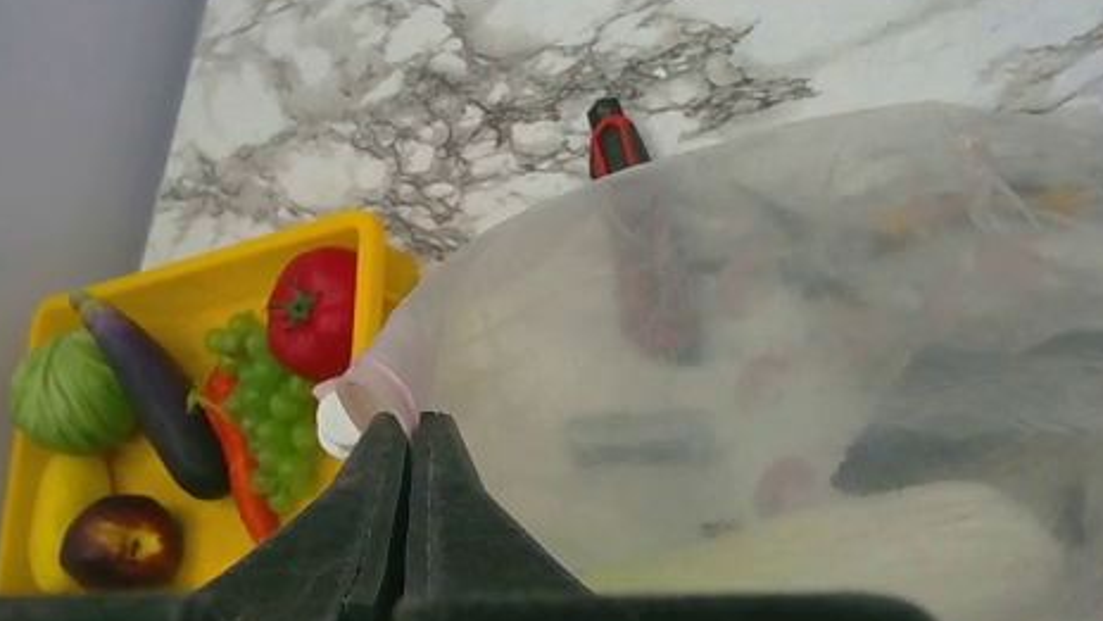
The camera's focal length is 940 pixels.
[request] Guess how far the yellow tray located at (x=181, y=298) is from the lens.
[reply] 0.692 meters
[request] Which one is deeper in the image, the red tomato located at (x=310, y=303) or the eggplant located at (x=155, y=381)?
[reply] The eggplant
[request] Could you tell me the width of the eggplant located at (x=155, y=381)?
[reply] 0.039 meters
